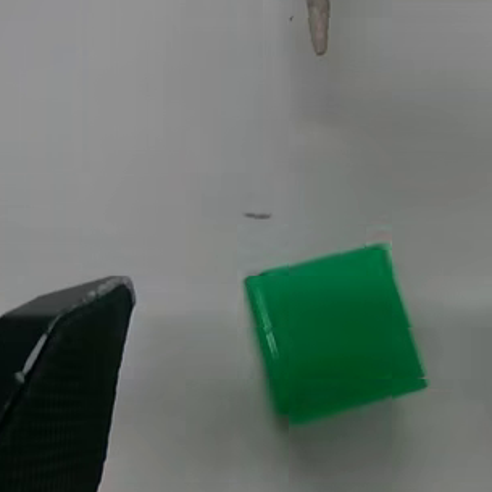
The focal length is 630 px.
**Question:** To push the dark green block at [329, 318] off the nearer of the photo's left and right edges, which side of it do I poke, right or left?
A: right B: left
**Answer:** B

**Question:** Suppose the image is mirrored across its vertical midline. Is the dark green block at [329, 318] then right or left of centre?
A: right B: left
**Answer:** B

